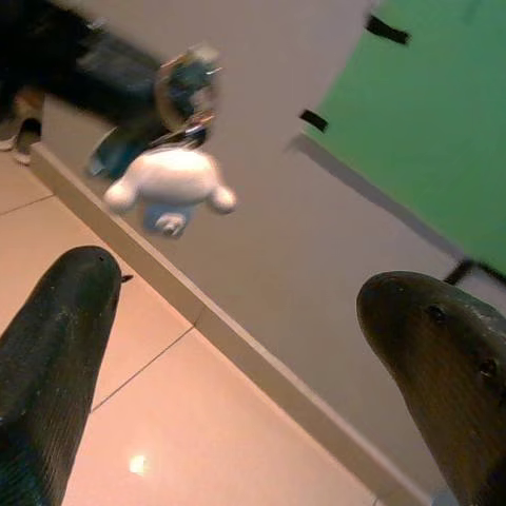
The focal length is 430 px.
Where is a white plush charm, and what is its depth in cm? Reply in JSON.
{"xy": [181, 178], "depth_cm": 16.6}
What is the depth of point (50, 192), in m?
1.214
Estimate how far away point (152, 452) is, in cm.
81.8
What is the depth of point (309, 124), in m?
0.673
